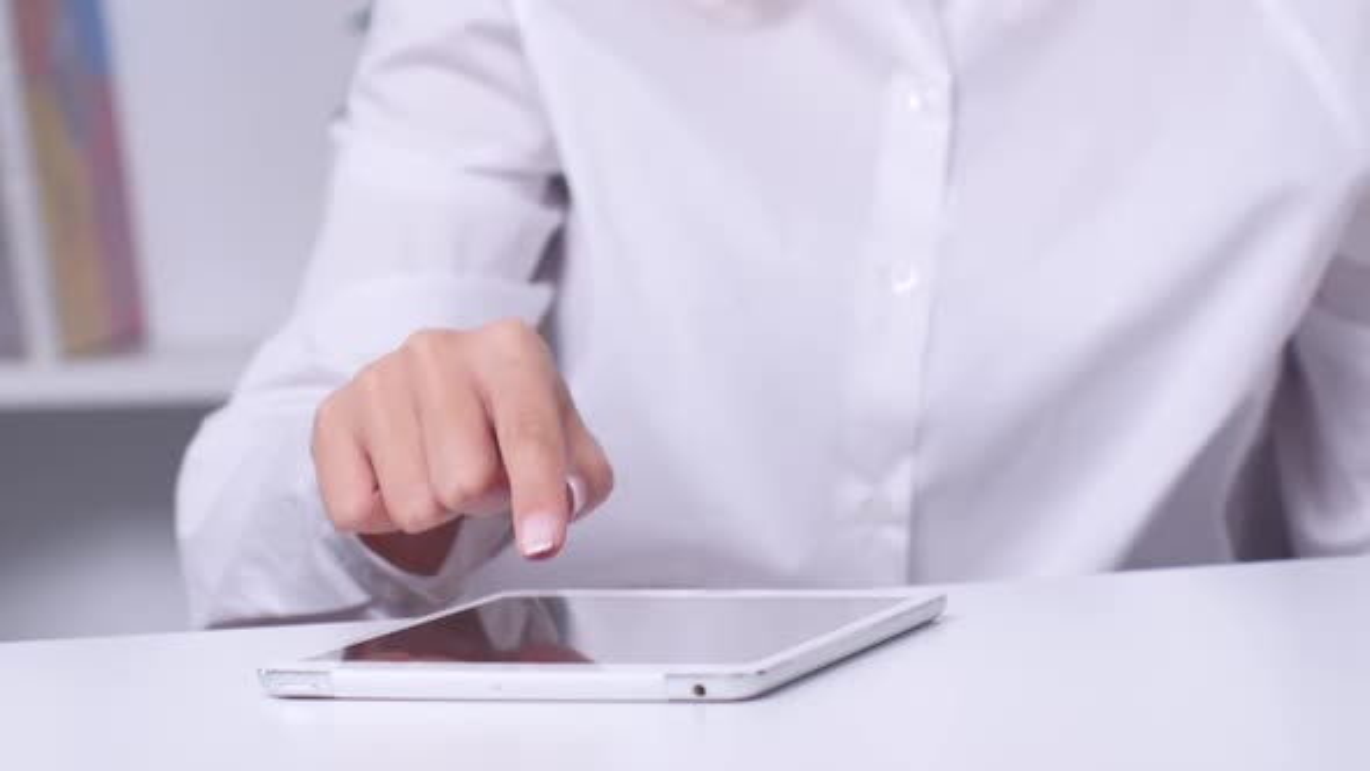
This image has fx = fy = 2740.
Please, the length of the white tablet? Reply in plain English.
The physical length of the white tablet comes to roughly 0.193 m.
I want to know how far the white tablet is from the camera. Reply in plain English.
The depth of the white tablet is 0.778 m.
